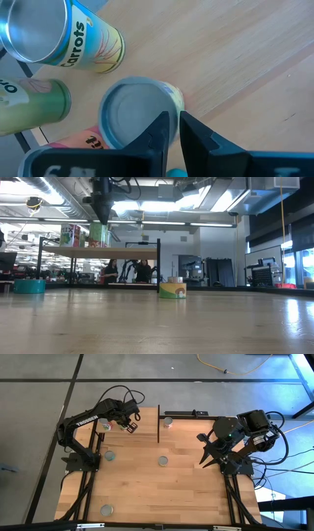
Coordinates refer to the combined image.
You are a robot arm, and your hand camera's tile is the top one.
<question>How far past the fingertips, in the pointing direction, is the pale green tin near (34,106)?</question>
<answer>Roughly 2.8 in ahead of the tips.</answer>
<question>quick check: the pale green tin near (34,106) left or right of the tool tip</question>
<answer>Left!</answer>
